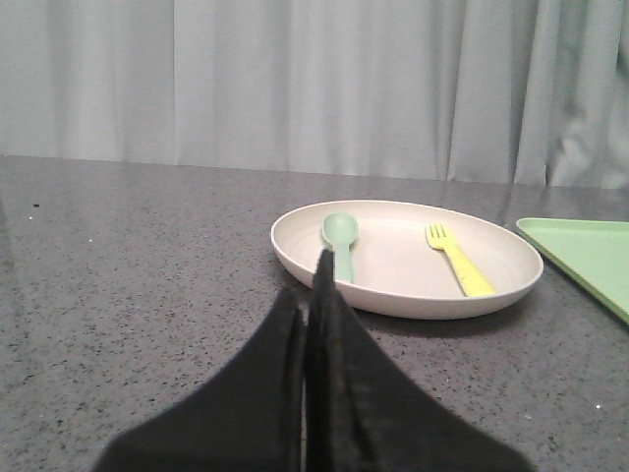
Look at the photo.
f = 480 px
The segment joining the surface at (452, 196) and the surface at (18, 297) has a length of 56 centimetres.
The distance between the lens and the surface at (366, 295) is 32 centimetres.
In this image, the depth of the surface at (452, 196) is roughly 71 centimetres.
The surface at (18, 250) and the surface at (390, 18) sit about 58 centimetres from each other.
